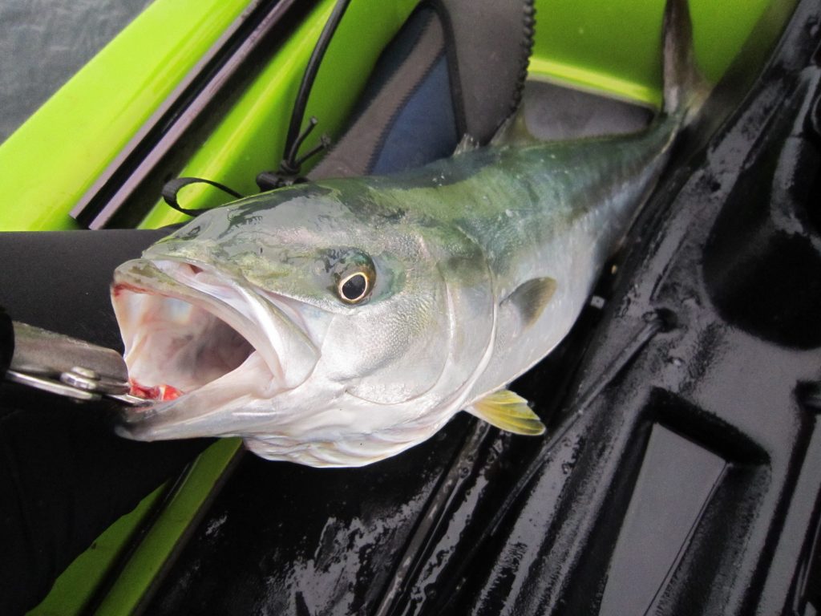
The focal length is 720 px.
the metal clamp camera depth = 33 centimeters
